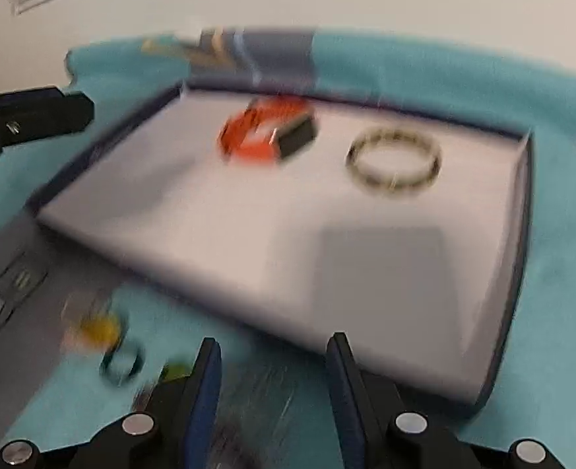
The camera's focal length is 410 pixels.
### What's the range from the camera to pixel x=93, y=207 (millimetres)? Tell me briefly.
The depth of pixel x=93, y=207 is 275 mm.

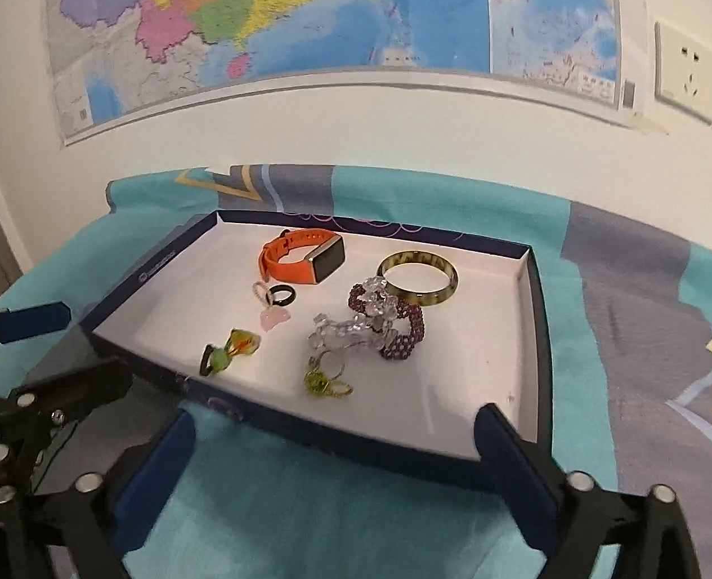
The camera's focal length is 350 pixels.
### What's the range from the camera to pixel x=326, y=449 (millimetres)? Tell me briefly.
The depth of pixel x=326, y=449 is 148 mm.

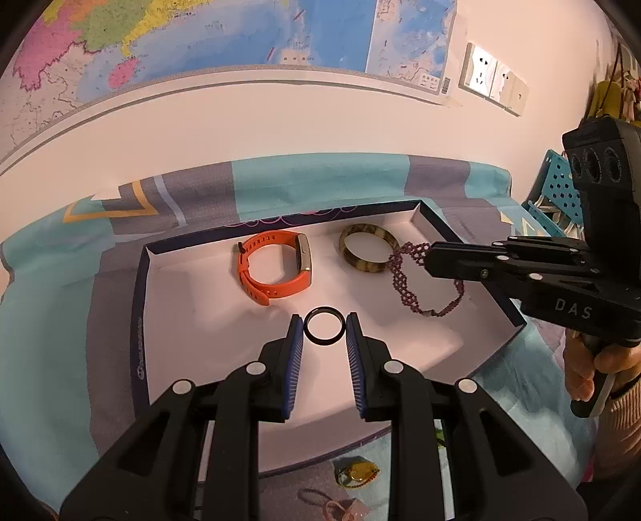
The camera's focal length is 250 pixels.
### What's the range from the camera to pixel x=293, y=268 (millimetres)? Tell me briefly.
The depth of pixel x=293, y=268 is 212 mm.

